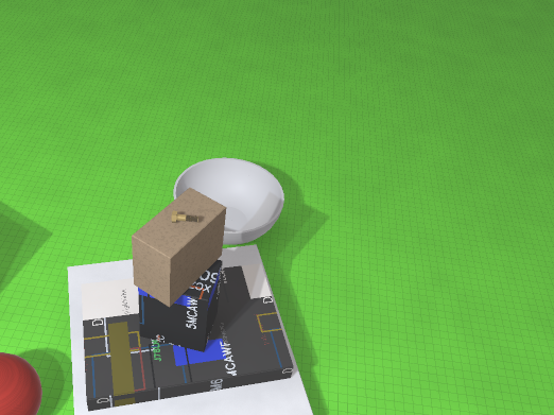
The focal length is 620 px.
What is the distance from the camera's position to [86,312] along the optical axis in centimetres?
64.2

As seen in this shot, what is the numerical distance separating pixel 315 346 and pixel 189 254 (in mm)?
243

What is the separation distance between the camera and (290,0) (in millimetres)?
1353

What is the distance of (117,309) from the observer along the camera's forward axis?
65.0 cm

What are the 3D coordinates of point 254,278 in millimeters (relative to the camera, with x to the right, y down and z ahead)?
(-26, 81, 704)

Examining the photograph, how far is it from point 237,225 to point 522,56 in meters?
0.804

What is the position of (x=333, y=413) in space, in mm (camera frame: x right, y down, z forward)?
(60, 217, 657)

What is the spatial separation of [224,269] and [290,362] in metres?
0.137

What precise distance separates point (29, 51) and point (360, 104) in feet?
1.939

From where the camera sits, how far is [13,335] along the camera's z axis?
2.207 feet

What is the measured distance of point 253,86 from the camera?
1.088 m

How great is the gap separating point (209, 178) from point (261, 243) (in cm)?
11.9

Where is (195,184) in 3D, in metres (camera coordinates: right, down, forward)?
(-0.111, -0.032, 0.844)

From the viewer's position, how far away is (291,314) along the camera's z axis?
2.435 ft

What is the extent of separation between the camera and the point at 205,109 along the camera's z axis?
102.0 centimetres

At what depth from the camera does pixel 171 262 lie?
1.691 ft

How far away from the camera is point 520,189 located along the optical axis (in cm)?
97.2
